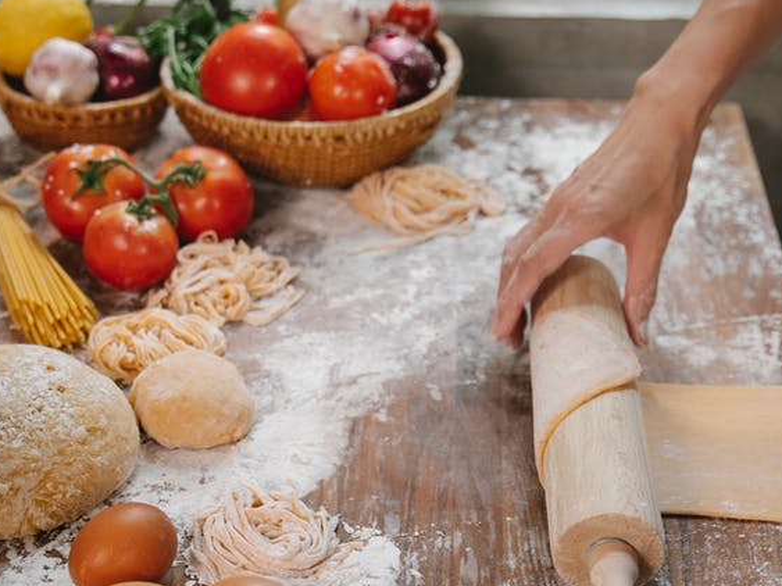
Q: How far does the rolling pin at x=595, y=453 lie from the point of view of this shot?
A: The camera is 0.787 m from the rolling pin at x=595, y=453.
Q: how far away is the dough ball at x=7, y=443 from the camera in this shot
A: It's about 0.804 m away.
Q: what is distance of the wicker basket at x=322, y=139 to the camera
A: Looks like 1.078 m.
